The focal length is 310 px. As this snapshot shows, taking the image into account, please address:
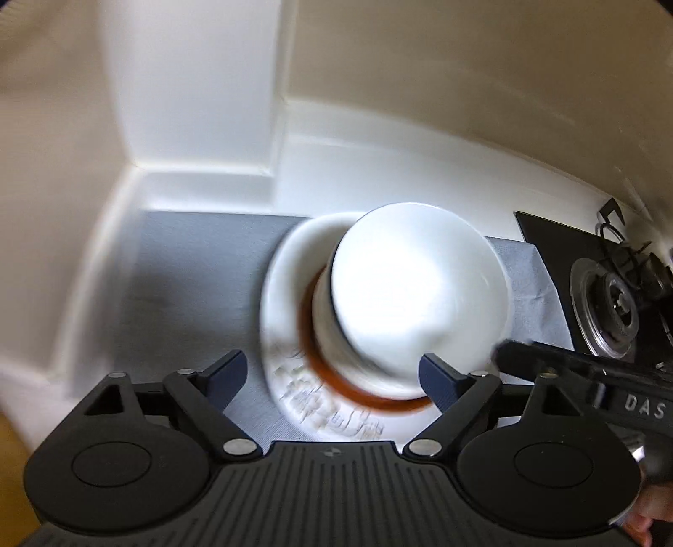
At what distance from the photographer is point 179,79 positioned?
0.605 ft

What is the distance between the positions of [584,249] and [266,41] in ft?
1.757

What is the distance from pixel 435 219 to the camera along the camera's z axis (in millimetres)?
190

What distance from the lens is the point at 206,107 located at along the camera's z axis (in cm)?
21.4

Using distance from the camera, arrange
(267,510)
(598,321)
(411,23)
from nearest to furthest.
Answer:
(267,510)
(411,23)
(598,321)

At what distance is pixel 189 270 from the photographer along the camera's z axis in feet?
0.849

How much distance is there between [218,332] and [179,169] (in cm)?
15.9

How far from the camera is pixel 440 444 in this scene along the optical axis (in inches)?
2.45

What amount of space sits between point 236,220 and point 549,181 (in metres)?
0.498

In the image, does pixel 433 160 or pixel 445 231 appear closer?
pixel 445 231

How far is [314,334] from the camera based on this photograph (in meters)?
0.244

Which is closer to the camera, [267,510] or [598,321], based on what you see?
[267,510]

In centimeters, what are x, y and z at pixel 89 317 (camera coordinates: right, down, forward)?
(-18.9, 2.5, 19.0)

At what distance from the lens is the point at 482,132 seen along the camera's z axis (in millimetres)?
380

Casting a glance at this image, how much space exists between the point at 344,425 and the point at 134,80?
1.029ft

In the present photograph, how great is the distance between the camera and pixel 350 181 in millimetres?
361

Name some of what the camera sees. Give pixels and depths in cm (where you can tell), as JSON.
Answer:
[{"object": "orange-rimmed dish", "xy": [334, 394], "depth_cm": 22.5}, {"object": "large white plate", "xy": [290, 269], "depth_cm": 25.1}, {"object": "grey mat", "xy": [189, 274], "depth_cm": 25.8}, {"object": "burner", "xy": [610, 303]}]

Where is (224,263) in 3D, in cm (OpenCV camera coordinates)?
(-9.7, -2.0, 26.9)
